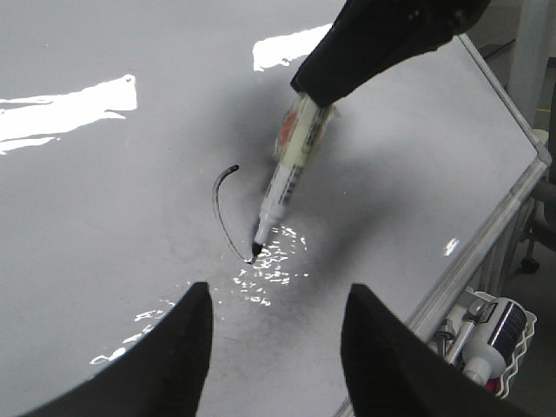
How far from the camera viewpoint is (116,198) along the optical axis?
0.213 meters

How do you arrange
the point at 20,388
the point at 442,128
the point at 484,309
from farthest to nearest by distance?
the point at 484,309 → the point at 442,128 → the point at 20,388

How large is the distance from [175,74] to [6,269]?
0.480 feet

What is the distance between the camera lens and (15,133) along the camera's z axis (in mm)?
199

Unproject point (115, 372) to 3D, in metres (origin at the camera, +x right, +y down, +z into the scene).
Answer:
(-0.027, 0.030, 0.072)

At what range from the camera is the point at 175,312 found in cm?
9.3

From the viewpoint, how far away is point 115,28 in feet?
0.835

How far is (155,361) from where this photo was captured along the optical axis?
7.5 cm

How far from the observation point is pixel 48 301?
17.9 centimetres

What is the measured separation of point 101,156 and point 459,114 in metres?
0.383

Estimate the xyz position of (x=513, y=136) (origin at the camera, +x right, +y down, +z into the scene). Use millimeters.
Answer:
(285, -66, 523)

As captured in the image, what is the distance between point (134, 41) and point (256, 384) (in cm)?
20.6

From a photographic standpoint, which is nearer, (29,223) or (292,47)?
(29,223)

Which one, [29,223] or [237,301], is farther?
[237,301]

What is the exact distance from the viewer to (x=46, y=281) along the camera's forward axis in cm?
18.1

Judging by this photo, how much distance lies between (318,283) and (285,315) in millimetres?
33

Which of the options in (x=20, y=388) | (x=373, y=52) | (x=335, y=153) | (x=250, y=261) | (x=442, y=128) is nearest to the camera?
(x=20, y=388)

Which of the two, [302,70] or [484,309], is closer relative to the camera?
[302,70]

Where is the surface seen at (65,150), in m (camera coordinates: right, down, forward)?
(-0.103, -0.020, 0.209)

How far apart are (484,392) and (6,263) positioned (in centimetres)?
17.9

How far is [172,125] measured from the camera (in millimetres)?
249

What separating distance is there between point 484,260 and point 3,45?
1.226 ft

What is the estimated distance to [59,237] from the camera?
0.192 metres
